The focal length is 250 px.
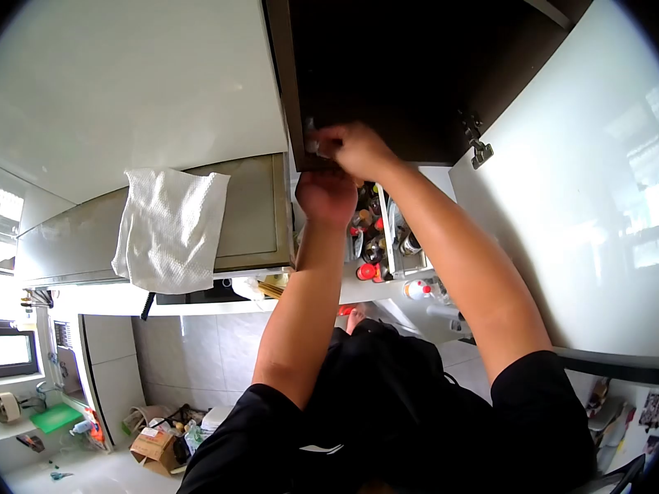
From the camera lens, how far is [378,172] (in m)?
0.33

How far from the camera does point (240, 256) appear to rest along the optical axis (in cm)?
30.8

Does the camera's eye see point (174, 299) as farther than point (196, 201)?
Yes

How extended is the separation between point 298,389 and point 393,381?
13.0cm

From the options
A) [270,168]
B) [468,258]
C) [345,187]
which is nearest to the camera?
[468,258]

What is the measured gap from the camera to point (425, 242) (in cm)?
32.9

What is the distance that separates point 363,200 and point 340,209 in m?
0.56

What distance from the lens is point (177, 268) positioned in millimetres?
292

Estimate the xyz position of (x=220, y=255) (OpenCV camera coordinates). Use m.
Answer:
(-0.141, 0.010, 0.307)

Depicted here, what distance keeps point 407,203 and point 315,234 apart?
0.14m

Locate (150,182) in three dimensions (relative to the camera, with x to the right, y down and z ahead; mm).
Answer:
(-267, -100, 300)

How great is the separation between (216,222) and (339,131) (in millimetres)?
217

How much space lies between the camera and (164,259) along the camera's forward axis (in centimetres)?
29.1

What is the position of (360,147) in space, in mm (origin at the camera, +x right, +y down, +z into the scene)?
(43, -138, 330)

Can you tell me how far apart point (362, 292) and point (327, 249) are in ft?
2.35

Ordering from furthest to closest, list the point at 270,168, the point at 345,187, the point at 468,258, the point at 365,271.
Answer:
the point at 365,271 > the point at 345,187 > the point at 270,168 > the point at 468,258

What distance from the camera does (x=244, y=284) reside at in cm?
97.2

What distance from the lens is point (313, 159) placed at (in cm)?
41.3

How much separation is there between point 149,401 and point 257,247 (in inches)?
82.72

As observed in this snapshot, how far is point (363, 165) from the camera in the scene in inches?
13.36

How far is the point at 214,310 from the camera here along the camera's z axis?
1.13 metres
